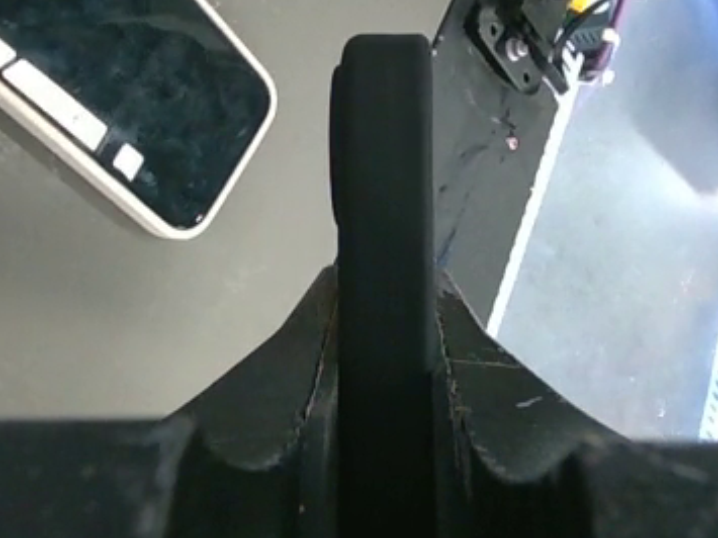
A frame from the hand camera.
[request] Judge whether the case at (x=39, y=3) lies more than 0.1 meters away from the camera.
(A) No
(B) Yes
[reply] B
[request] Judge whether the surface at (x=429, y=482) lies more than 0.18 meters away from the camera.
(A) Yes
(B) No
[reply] B
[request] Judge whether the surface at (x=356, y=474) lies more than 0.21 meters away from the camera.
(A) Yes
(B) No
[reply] B
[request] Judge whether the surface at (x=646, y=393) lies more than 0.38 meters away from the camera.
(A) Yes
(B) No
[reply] A
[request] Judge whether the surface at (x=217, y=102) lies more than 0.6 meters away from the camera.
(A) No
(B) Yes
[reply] A
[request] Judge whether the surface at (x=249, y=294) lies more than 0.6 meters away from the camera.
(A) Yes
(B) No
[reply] B
